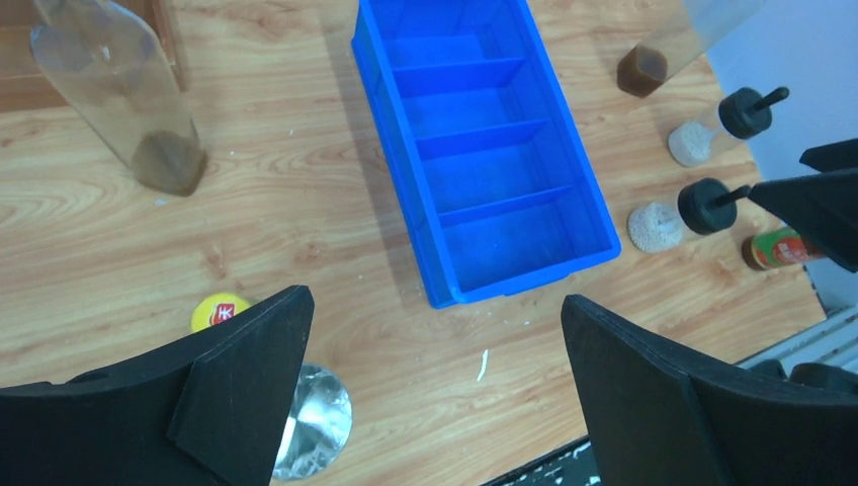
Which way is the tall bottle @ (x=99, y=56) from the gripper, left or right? left
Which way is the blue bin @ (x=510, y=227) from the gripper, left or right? right
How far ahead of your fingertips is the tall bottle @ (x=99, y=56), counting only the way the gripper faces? 0.158m
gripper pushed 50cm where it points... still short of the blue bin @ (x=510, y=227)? no
